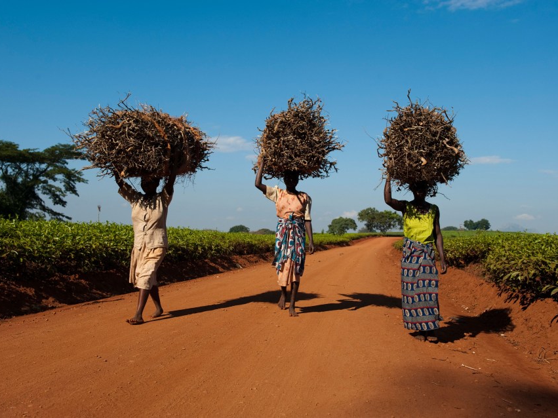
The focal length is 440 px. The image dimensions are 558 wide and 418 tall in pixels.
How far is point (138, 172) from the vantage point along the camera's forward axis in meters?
6.51

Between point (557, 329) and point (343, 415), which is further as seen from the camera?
point (557, 329)

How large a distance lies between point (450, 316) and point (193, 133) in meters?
5.68

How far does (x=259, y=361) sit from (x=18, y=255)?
201 inches

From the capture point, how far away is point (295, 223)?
284 inches

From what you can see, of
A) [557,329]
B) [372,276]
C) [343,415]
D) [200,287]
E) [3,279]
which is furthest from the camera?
[372,276]

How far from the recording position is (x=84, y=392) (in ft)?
12.0

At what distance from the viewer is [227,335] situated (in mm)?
5570

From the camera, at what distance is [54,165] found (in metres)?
39.8

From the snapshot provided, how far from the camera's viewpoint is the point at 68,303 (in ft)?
26.1

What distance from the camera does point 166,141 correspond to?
6378mm

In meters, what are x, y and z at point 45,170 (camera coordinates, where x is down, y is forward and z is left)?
(-3.49, 39.34, 20.86)

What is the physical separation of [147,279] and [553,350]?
5596 mm

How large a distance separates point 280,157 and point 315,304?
2867 mm

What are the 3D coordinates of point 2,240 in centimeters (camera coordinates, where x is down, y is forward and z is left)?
(51, 718, 451)

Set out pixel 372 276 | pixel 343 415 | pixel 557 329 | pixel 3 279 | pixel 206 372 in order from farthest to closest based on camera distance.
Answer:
pixel 372 276 > pixel 3 279 > pixel 557 329 > pixel 206 372 > pixel 343 415

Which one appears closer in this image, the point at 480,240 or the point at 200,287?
the point at 200,287

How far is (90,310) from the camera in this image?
7.26 meters

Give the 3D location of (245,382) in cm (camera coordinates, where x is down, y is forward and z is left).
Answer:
(159, 401, 31)

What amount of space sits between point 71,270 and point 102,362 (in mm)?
4985

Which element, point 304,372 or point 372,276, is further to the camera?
point 372,276

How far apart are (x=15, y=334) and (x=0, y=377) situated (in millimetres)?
1801

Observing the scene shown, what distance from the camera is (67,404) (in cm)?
342
